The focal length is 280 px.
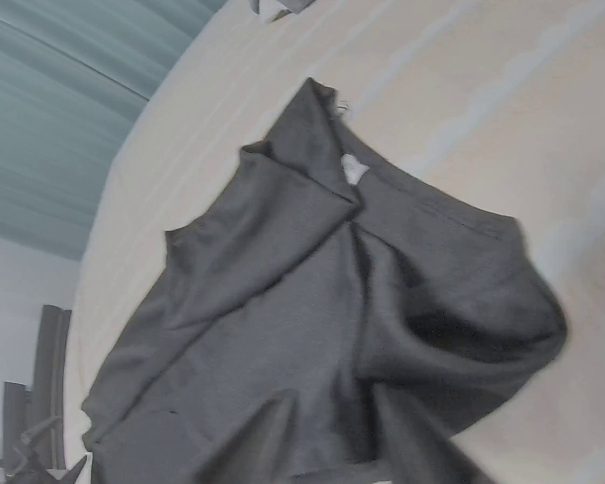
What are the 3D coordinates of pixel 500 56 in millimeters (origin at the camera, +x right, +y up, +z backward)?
(105, 102, -113)

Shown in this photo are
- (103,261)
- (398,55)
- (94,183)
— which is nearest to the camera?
(398,55)

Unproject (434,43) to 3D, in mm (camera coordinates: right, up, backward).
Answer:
(83, 129, -146)

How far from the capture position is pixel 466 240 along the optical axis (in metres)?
0.101

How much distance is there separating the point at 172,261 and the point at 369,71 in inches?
8.65

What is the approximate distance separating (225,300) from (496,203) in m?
0.166

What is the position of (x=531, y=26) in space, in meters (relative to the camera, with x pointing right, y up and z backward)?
(0.125, 0.123, -0.102)

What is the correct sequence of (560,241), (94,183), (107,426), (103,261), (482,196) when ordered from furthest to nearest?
(94,183), (103,261), (107,426), (482,196), (560,241)

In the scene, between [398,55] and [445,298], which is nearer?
[445,298]

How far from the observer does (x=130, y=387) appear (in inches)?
10.10

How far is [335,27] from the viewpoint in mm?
231

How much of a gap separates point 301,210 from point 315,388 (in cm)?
9.4

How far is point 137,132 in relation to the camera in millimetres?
969

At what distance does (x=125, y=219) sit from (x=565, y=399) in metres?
0.665

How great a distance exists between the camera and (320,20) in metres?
0.259

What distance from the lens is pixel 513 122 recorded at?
0.101 m

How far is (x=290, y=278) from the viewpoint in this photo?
155mm

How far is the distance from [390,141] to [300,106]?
83 millimetres

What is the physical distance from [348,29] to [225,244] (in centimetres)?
21.7

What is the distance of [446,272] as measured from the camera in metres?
0.101

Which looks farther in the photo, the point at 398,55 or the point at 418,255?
the point at 398,55

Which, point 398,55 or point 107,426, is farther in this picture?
point 107,426

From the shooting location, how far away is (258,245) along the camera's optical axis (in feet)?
0.570
